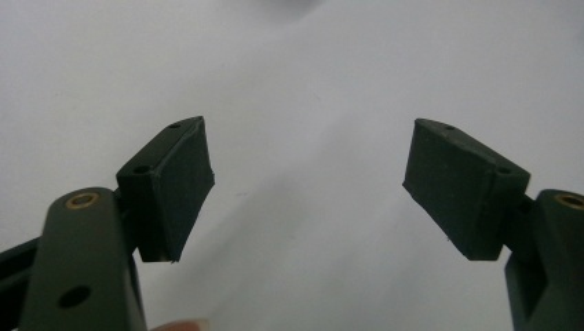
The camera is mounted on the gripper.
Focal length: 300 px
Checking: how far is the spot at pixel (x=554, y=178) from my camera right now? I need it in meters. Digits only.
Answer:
0.159
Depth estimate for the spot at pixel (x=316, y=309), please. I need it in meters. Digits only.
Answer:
0.126
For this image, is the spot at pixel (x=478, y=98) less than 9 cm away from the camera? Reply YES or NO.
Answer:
NO
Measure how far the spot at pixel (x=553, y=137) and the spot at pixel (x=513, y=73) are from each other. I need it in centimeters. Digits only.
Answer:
4.5
